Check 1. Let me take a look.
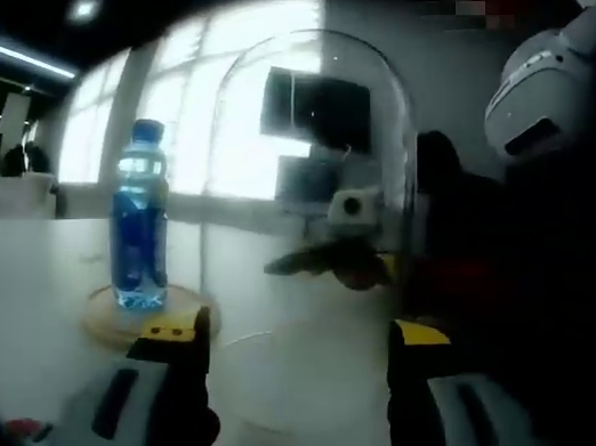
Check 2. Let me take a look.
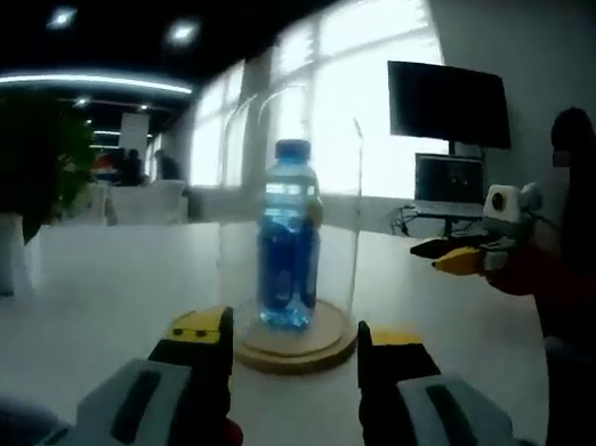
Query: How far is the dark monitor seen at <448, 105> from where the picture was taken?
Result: 85.1 centimeters.
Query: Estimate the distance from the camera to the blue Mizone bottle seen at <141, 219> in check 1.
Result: 20.8 centimeters.
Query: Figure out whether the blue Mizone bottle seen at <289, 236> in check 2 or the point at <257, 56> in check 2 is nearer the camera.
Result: The blue Mizone bottle seen at <289, 236> in check 2.
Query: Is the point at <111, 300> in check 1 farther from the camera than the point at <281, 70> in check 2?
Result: No.
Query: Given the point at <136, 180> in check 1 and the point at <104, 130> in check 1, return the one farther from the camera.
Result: The point at <104, 130> in check 1.
